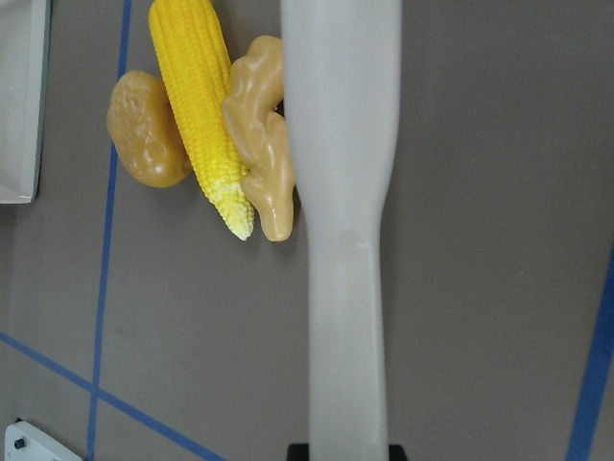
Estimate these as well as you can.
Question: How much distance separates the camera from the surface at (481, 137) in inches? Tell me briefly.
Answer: The camera is 9.7 inches from the surface at (481, 137).

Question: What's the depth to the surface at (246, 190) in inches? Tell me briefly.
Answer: Depth: 11.2 inches.

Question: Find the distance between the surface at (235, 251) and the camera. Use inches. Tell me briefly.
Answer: Close to 13.4 inches.

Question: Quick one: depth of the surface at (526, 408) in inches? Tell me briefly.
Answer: Looks like 9.5 inches.

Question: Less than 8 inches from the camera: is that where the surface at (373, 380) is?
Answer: yes

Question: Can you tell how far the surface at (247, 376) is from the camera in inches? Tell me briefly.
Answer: Maybe 13.4 inches.

